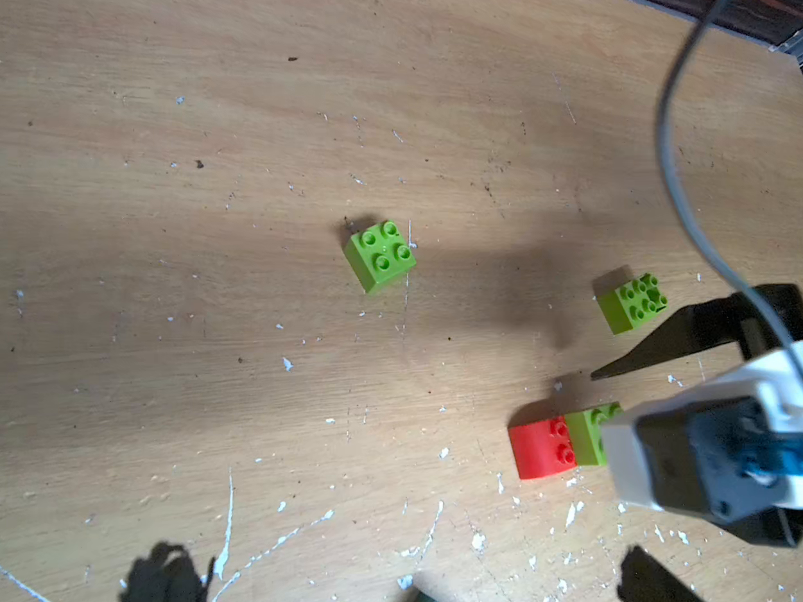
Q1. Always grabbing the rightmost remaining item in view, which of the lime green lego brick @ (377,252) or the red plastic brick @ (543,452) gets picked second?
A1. the lime green lego brick

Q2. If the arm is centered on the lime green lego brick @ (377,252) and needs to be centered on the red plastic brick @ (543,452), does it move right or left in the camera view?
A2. right

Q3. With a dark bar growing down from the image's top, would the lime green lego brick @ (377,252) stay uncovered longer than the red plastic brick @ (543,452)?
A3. no

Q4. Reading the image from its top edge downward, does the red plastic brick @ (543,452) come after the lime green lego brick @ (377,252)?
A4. yes

